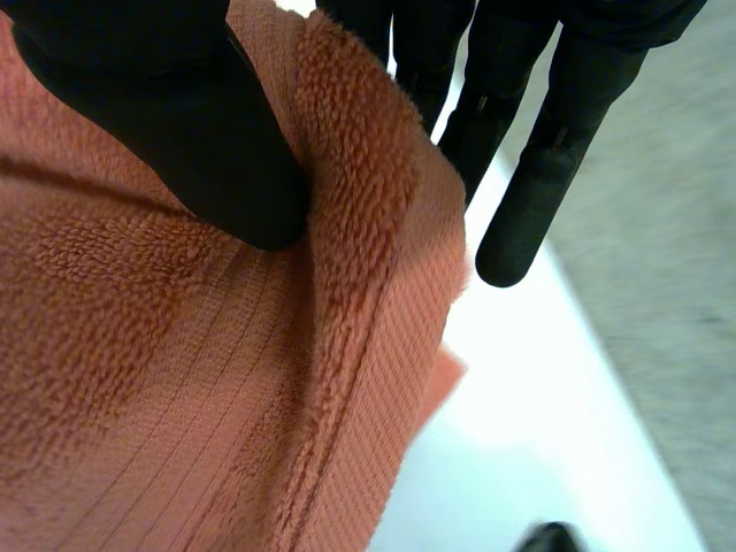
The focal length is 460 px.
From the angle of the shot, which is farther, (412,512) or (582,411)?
(582,411)

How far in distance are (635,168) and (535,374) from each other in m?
0.266

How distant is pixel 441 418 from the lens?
244mm

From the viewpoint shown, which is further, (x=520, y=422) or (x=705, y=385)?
(x=705, y=385)

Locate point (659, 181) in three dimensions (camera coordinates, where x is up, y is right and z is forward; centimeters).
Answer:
(9.1, 29.6, 44.9)

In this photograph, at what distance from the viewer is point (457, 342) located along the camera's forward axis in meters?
0.284

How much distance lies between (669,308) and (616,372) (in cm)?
8.3

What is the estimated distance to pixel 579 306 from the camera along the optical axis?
475 mm

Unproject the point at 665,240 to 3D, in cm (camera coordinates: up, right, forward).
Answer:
(3.2, 30.4, 45.3)

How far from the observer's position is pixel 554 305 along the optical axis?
0.425m

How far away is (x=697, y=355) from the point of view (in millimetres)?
447

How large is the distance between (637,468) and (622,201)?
0.857 feet

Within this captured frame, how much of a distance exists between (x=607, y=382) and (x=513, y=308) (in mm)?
161

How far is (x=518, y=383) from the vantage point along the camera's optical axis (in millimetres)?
316

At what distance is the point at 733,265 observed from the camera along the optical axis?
420 millimetres

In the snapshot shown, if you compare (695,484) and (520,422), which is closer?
(520,422)

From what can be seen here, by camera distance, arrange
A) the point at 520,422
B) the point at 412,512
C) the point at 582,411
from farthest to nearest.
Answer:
the point at 582,411 → the point at 520,422 → the point at 412,512

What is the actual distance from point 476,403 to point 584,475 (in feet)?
0.423

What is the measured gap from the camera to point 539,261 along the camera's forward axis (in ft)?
1.470

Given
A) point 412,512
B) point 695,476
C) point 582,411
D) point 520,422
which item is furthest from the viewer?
point 695,476

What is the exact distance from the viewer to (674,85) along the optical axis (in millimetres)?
431

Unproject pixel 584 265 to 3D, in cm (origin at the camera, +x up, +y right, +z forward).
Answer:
(0.8, 24.7, 50.4)

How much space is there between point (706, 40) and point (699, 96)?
0.158 feet
